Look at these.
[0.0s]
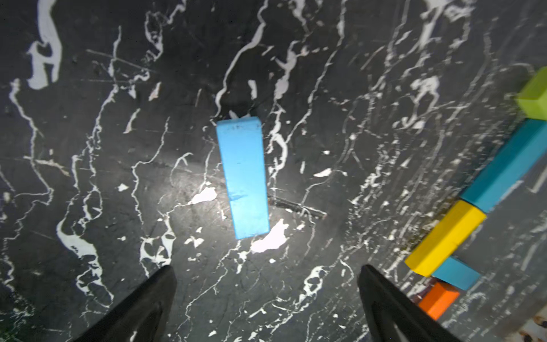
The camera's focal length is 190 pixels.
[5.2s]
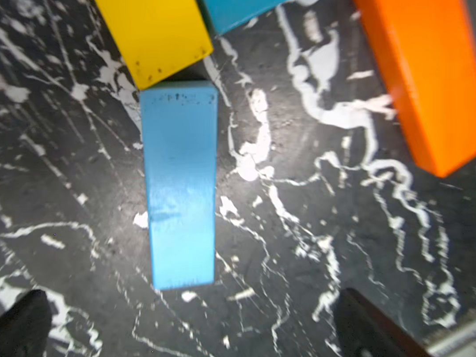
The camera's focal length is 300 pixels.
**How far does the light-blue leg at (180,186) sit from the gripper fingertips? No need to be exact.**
Approximately 4 cm.

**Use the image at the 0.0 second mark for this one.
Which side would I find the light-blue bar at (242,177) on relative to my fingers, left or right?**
Easy: left.

